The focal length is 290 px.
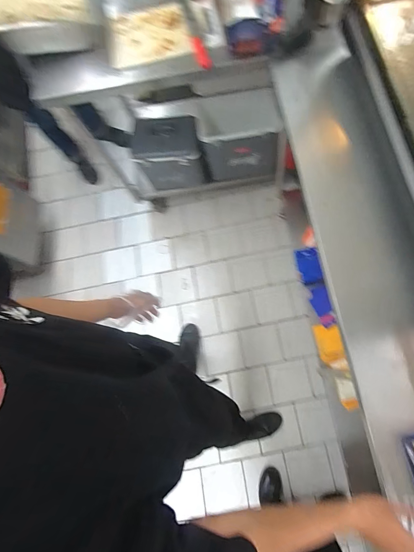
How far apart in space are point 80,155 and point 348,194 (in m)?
1.711

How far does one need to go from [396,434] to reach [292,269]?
1.087 m

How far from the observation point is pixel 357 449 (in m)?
1.212

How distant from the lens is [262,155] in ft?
5.048

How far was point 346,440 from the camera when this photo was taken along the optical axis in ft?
4.114

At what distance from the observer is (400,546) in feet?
1.368

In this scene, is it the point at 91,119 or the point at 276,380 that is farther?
the point at 91,119

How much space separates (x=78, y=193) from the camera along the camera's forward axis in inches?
81.89

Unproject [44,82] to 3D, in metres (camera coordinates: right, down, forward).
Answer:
(-0.591, -0.723, 1.246)

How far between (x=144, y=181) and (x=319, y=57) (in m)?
1.055

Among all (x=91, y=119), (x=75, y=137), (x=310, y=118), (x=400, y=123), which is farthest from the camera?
(x=91, y=119)

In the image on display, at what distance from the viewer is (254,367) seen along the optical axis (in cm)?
149.2

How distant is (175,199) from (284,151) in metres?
0.740

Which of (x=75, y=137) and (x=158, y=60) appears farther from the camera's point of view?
(x=75, y=137)

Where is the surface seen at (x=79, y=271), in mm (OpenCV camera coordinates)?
(-738, -20, 1900)

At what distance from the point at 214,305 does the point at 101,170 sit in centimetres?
123.3

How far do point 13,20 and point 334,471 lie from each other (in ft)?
6.664

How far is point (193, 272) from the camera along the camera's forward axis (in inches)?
68.02

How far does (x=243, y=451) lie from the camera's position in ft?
4.523

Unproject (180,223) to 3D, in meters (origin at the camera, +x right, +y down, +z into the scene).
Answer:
(-0.138, -0.313, 1.855)

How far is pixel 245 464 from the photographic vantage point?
1.346 meters

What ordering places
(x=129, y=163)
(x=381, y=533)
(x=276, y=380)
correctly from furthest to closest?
(x=129, y=163), (x=276, y=380), (x=381, y=533)

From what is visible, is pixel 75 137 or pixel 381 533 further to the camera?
pixel 75 137
